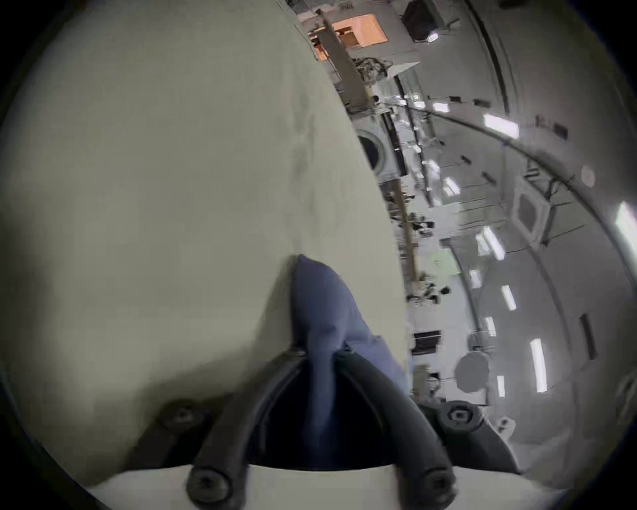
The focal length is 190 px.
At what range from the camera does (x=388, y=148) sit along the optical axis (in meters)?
1.293

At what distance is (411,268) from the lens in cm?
224.7

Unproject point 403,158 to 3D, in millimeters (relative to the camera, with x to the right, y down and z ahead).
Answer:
(700, -804, 1332)

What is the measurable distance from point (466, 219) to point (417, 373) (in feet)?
19.231

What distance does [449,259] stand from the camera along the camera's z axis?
15.744 feet

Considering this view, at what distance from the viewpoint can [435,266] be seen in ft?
15.796

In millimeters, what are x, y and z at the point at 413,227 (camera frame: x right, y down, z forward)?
(2359, -691, 4291)

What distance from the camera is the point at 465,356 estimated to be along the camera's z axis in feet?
8.639

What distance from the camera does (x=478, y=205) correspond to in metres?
5.284

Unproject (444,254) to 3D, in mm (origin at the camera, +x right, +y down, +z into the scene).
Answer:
(3865, -38, 4991)

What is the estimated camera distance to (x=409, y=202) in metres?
6.470

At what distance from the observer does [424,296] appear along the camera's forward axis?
12.301 feet

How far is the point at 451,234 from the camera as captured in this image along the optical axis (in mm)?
6213
